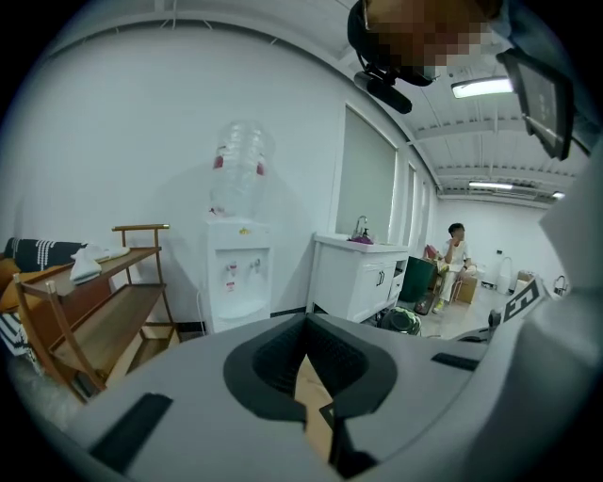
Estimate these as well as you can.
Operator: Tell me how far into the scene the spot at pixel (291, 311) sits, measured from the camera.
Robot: 121.8cm
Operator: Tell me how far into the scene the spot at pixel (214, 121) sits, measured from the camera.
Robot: 69.5cm
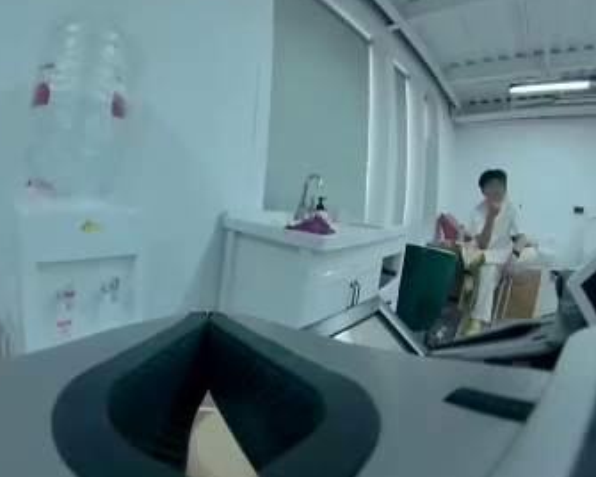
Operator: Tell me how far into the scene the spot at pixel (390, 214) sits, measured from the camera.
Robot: 262.9cm
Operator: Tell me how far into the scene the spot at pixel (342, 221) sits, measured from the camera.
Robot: 187.3cm
